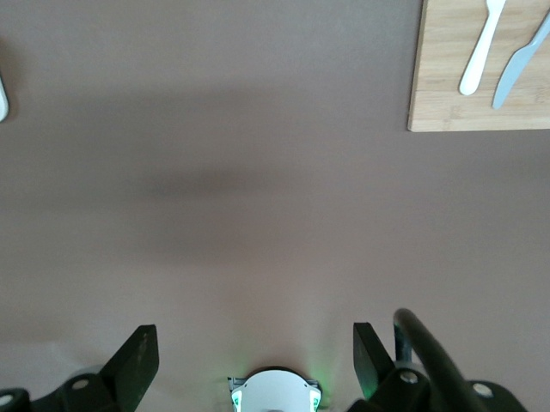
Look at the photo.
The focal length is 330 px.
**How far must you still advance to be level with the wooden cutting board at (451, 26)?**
Approximately 27.3 centimeters

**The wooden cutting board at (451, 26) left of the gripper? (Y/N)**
N

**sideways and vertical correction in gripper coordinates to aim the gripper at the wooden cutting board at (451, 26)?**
Right by 23.0 centimeters and up by 25.5 centimeters

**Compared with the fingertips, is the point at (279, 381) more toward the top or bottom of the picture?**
Bottom

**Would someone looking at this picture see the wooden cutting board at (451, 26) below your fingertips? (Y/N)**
N

